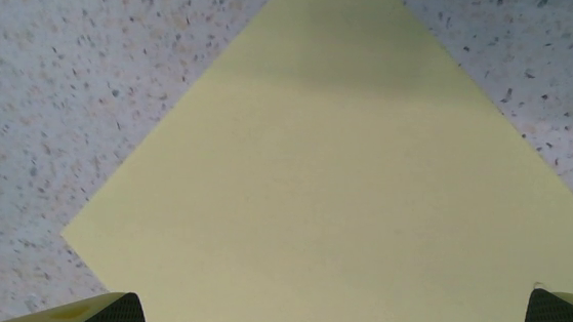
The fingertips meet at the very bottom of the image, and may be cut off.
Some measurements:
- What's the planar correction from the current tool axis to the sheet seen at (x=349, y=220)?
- 0.6 cm to the right, then 2.3 cm down
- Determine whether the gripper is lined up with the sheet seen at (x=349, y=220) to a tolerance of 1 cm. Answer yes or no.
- no
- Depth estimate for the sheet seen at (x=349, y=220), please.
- 16.6 cm
